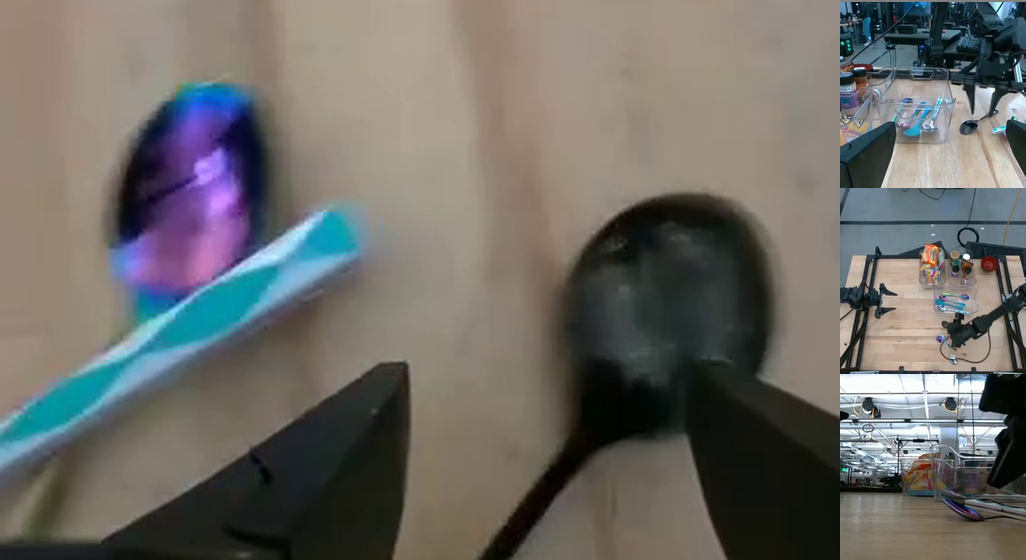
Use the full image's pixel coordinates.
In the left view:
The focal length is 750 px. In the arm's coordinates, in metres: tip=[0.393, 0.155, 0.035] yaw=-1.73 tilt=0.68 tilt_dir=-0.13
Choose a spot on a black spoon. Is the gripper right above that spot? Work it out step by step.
Black spoon: at (659, 314)
Going straight down, the gripper lands at: (534, 414)
Offset right in the image ≈ 0.024 m
Offset up in the image ≈ 0.017 m
Image right, in the arm's axes = (cos(yaw), sin(yaw)) = (cos(-1.73), sin(-1.73)) = (-0.159, -0.987)
Image up, in the arm's axes = (-sin(yaw), cos(yaw)) = (0.987, -0.159)
Move = offset right · image right + offset up · image up = 0.024 · (-0.159, -0.987) + 0.017 · (0.987, -0.159) = (0.013, -0.026) m
Goal = tip + move = (0.393, 0.155) + (0.013, -0.026) = (0.406, 0.129) m
Length of the move = √(0.013² + (-0.026)²) = 0.029 m
Lined up (within 0.02 m)? 0.029 ≥ 0.02, so no
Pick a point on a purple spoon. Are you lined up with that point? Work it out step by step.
Purple spoon: at (191, 189)
Going straight down, the gripper lands at: (534, 414)
Offset right in the image ≈ -0.063 m
Offset up in the image ≈ 0.037 m
Image right, in the arm's axes = (cos(yaw), sin(yaw)) = (cos(-1.73), sin(-1.73)) = (-0.159, -0.987)
Image up, in the arm's axes = (-sin(yaw), cos(yaw)) = (0.987, -0.159)
Move = offset right · image right + offset up · image up = -0.063 · (-0.159, -0.987) + 0.037 · (0.987, -0.159) = (0.047, 0.056) m
Goal = tip + move = (0.393, 0.155) + (0.047, 0.056) = (0.440, 0.211) m
Length of the move = √(0.047² + 0.056²) = 0.073 m
Lined up (within 0.02 m)? 0.073 ≥ 0.02, so no
